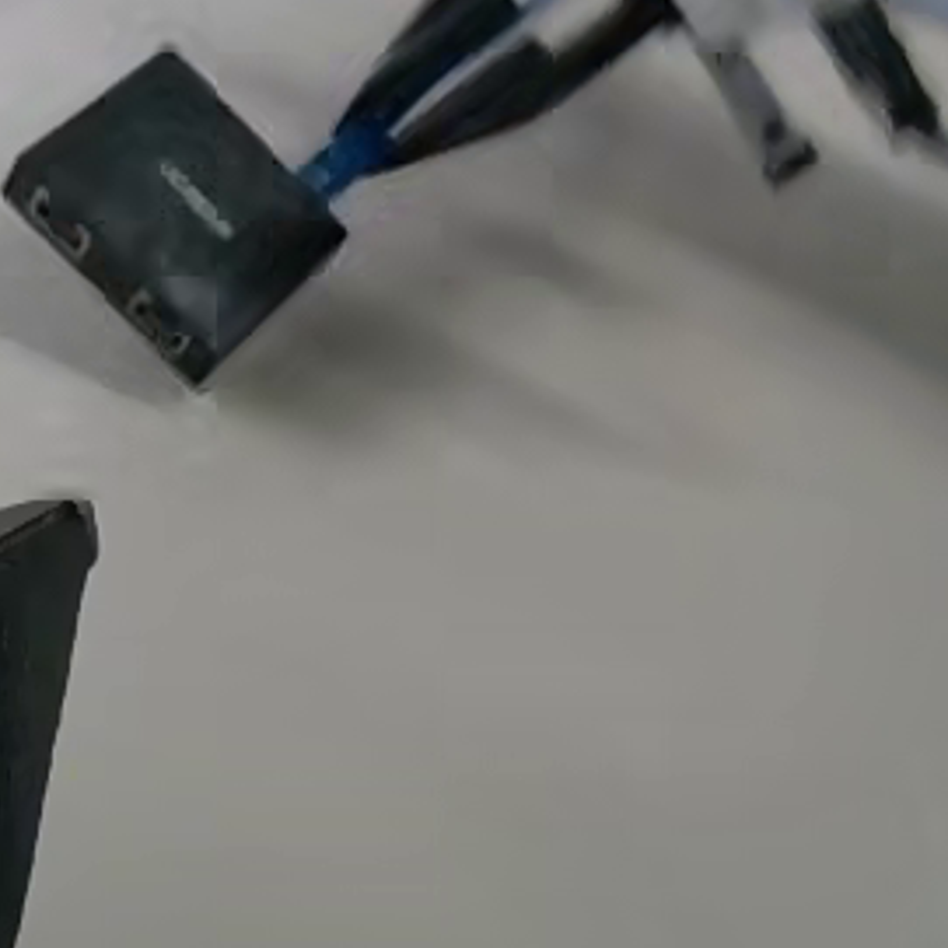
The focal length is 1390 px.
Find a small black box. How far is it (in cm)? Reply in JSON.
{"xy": [155, 190], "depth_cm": 27.2}
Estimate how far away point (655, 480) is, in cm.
27.1
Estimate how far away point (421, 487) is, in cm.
25.9
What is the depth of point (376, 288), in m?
0.29
